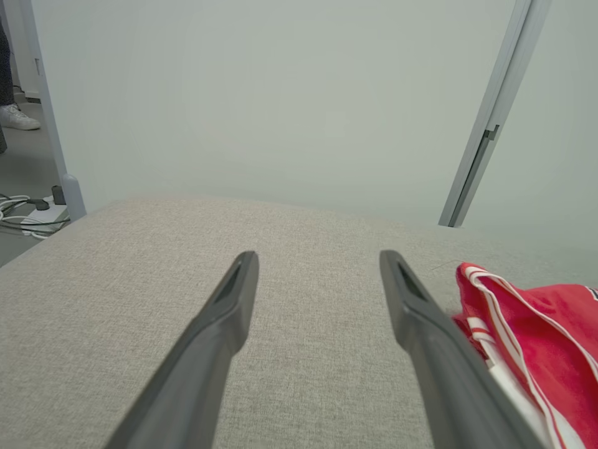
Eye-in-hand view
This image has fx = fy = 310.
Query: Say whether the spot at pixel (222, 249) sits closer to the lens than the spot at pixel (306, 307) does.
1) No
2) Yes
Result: 1
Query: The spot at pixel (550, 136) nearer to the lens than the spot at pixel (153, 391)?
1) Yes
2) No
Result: 2
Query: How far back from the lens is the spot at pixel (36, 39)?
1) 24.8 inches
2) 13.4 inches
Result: 1
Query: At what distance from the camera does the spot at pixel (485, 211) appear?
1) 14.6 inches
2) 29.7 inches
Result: 2
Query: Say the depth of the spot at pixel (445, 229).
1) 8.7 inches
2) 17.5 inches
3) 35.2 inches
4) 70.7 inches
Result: 2
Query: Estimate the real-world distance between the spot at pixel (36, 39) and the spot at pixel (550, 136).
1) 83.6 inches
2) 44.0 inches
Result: 2
